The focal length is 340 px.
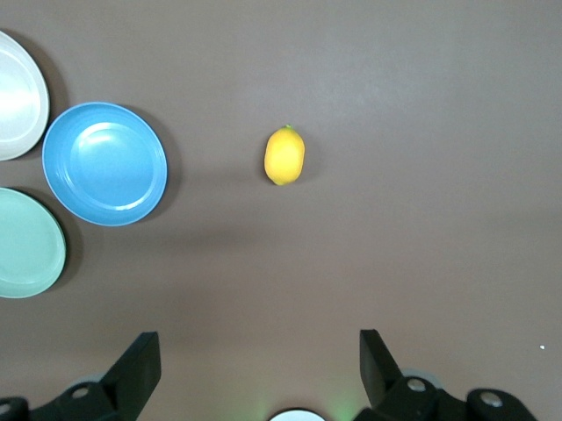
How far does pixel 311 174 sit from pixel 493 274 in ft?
1.244

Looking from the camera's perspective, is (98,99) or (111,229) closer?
(98,99)

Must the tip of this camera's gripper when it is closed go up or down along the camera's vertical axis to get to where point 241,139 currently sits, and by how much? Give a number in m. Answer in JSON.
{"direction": "up", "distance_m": 0.179}

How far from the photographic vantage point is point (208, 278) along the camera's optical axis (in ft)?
2.013

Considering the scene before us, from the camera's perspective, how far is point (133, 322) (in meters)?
0.635

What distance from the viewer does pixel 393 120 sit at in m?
0.548

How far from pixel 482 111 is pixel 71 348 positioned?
85.2 cm

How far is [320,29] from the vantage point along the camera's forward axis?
0.517m

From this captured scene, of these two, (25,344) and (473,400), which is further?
(25,344)

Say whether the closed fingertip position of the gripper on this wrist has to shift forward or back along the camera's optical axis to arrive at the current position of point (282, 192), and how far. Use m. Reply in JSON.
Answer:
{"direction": "forward", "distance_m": 0.413}

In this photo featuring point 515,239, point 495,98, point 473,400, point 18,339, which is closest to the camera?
point 473,400

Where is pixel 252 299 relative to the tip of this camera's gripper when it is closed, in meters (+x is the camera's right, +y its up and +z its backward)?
(-0.045, -0.101, -0.459)

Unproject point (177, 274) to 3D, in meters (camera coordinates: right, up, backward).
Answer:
(-0.190, -0.112, -0.612)

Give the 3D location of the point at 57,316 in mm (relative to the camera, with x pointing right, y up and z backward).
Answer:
(-425, -197, -634)

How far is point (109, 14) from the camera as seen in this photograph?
1.689ft

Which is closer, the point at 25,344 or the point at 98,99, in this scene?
the point at 98,99

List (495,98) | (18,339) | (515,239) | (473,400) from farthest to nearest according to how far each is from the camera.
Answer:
1. (18,339)
2. (515,239)
3. (495,98)
4. (473,400)

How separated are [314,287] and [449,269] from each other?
24.3cm

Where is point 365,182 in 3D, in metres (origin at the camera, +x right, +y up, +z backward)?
(0.139, 0.049, -0.572)

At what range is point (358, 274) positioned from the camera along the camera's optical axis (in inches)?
24.03

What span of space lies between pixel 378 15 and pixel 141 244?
0.540m

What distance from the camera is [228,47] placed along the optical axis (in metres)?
0.524

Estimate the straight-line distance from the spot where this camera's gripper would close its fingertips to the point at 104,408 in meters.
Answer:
0.080

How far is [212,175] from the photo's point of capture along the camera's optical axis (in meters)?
0.571

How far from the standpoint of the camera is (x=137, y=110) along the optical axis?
548 millimetres

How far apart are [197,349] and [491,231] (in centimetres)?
57.9

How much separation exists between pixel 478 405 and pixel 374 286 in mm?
540
